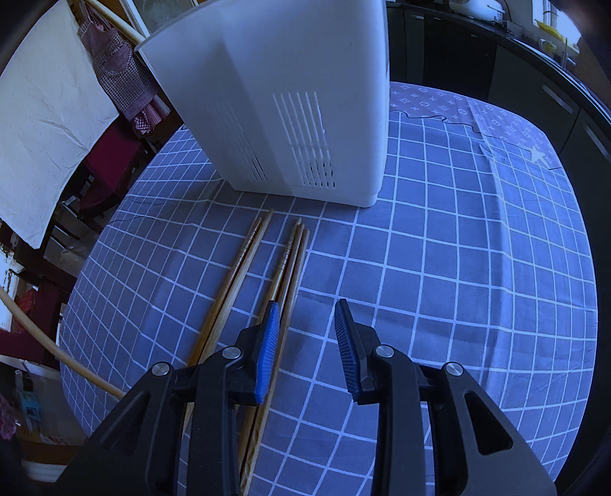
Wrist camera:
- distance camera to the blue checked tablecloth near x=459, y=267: 5 inches
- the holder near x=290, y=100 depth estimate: 4 inches
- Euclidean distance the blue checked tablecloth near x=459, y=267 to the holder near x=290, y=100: 6 inches
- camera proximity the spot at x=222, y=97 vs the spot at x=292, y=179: the spot at x=222, y=97
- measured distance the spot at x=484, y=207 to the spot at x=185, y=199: 11 inches
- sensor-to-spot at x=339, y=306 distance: 5 inches
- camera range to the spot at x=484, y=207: 6 inches
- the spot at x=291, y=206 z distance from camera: 7 inches
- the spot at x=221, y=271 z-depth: 7 inches
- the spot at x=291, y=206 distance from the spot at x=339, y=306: 4 inches
